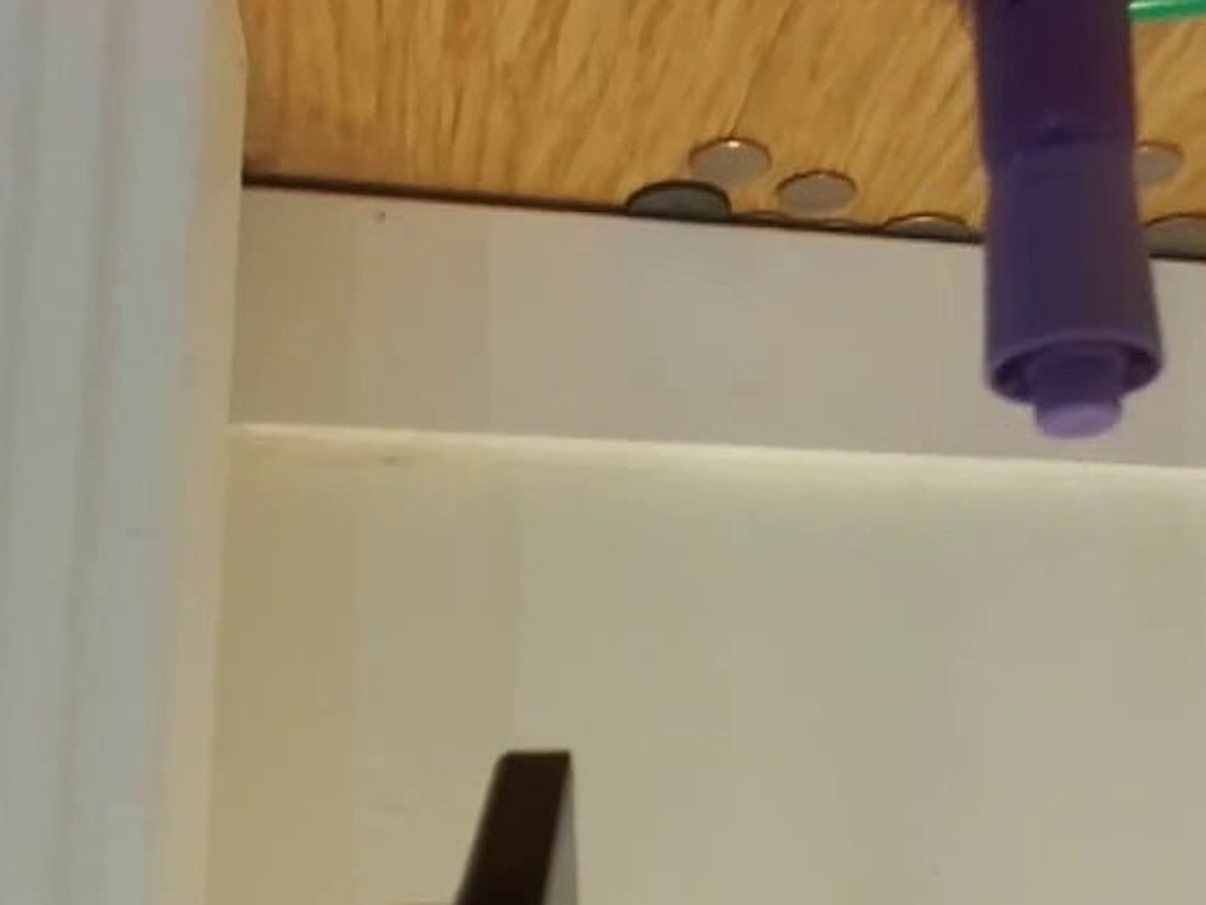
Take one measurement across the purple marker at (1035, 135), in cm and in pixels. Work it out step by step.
Physical size ~ 1.6 cm
Edges: (980, 138), (1134, 131)
Size in pixels = sqrt((1134 - 980)**2 + (138 - 131)**2) = 154 px
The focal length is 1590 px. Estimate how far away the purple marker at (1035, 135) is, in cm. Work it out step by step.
Distance from the camera = focal length * physical size / size in pixels = 1590 * 1.6 / 154 = 16.5 cm
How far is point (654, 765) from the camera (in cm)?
34.4
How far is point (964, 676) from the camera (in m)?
0.363
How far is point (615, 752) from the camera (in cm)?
34.3
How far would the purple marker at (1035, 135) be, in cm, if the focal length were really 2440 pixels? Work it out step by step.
Distance from the camera = focal length * physical size / size in pixels = 2440 * 1.6 / 154 = 25.4 cm
